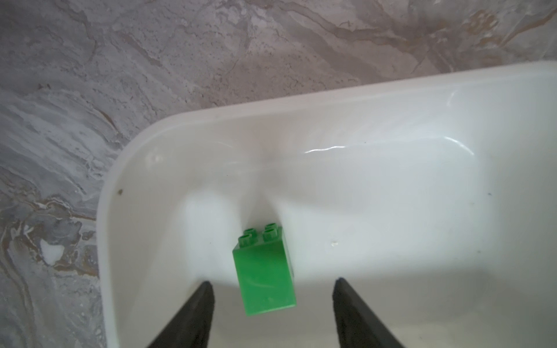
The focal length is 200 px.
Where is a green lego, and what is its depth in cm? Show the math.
Pixel: (260, 253)
Endpoints: (237, 274), (289, 263)
Apparent span = √((289 - 237)² + (274 - 263)²) = 53 px
Physical span ≈ 3.2 cm
Depth = focal length · physical span / apparent span = 200 · 3.2 / 53 = 12.1 cm
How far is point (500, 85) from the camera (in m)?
0.084
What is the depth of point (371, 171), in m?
0.143
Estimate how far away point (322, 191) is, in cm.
14.6
